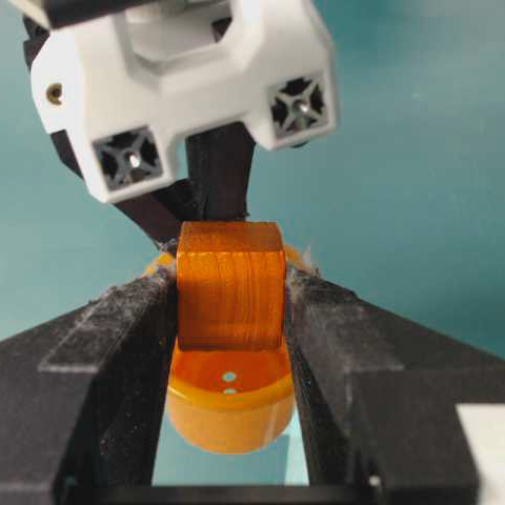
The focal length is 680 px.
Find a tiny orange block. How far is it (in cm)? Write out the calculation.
Position in the image: (229, 262)
Endpoints: (178, 286), (283, 286)
Span in pixels = 283 - 178 = 105 px
Physical span: about 2.2 cm
Distance from the camera = focal length * physical span / span in pixels = 680 * 2.2 / 105 = 14.2 cm
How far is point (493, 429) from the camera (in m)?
0.08
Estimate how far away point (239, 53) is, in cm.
9.9
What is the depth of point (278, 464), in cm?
30.7
